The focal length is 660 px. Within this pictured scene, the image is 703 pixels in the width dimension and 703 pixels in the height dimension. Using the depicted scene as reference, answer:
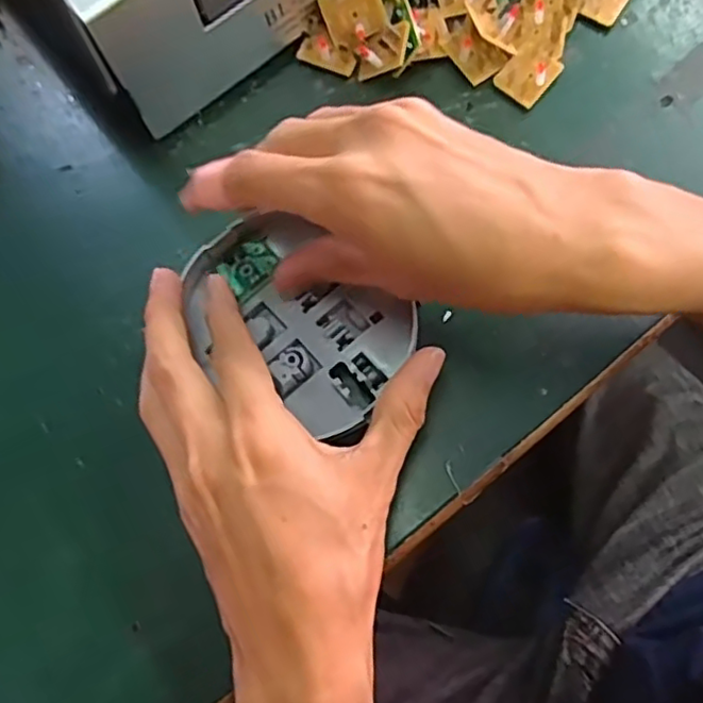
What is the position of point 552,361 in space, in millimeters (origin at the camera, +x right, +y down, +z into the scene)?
(98, 5, 313)

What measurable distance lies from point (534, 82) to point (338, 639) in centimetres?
28.3

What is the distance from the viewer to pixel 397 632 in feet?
1.684

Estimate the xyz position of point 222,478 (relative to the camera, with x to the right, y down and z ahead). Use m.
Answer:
(-0.045, 0.047, 0.243)

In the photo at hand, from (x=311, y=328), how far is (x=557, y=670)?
0.998 feet

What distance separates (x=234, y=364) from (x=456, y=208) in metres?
0.103

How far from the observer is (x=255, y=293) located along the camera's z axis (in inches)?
12.24

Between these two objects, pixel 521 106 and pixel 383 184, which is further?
pixel 521 106

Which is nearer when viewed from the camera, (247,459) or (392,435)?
(247,459)

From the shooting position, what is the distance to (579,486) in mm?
534

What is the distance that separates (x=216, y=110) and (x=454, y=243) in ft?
0.616

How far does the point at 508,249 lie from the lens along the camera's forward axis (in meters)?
0.230

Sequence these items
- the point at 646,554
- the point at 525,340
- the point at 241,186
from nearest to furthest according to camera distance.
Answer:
the point at 241,186, the point at 525,340, the point at 646,554

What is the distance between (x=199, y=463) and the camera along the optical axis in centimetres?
24.9

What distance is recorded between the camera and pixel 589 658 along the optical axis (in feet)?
1.374

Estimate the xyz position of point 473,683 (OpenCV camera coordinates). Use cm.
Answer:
(8.8, 24.2, 45.1)

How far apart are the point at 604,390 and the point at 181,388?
16.14 inches

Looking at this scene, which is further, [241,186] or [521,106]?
[521,106]

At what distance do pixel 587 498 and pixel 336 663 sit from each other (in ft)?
1.162

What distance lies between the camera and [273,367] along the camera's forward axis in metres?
0.292

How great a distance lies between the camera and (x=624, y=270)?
0.230 m

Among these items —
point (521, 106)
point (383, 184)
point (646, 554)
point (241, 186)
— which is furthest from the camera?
point (646, 554)

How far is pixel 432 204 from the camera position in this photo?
22.8cm
